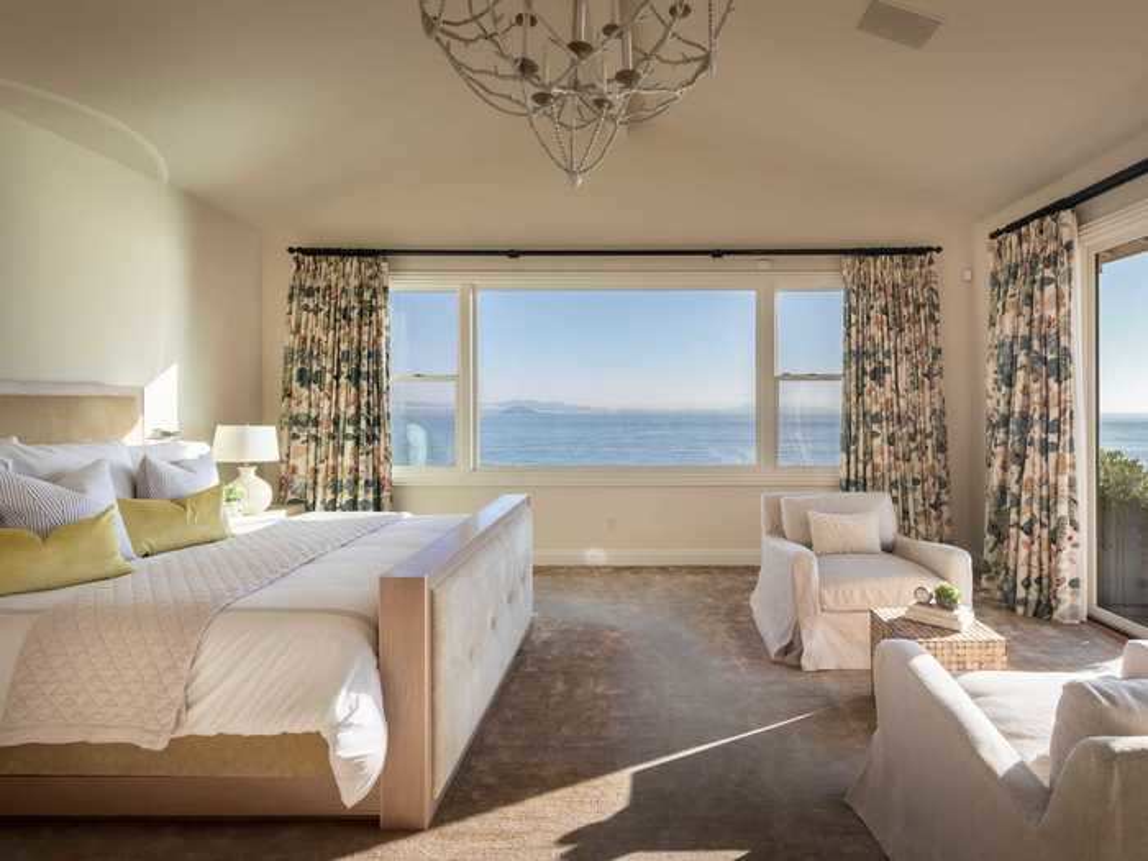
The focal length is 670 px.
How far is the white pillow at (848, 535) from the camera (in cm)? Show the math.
Opposite edges: (808, 532), (880, 530)
Physical size ≈ 38.7 cm
Size in the image = √((880 - 808)² + (532 - 530)²) = 72 px
Distance = focal length · physical size / size in the image = 670 · 38.7 / 72 = 360.1 cm
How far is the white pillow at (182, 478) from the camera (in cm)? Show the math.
Opposite edges: (135, 479), (219, 476)
Physical size ≈ 37.6 cm
Size in the image = √((219 - 135)² + (479 - 476)²) = 84 px
Distance = focal length · physical size / size in the image = 670 · 37.6 / 84 = 299.9 cm
